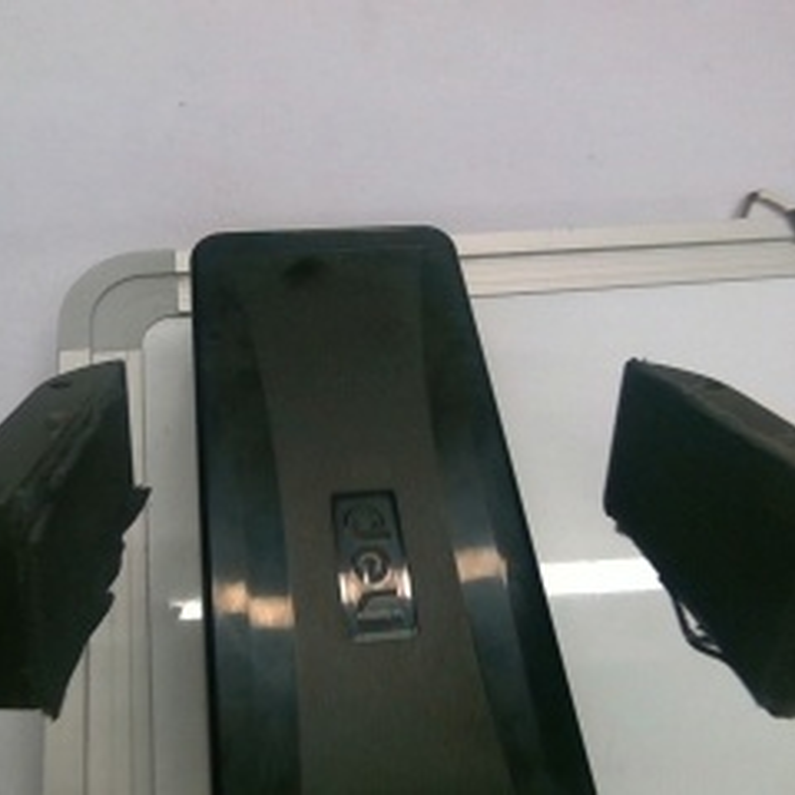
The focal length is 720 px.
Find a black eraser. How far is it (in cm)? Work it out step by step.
Location: (349, 534)
Edge pixels: (204, 521), (518, 508)
Size in the image = √((518 − 204)² + (521 − 508)²) = 314 px
True size ≈ 4.7 cm
Distance from the camera = focal length × true size ÷ size in the image = 720 × 4.7 ÷ 314 = 10.8 cm
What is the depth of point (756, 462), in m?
0.072
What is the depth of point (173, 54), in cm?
21.6
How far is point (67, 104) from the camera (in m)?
0.204
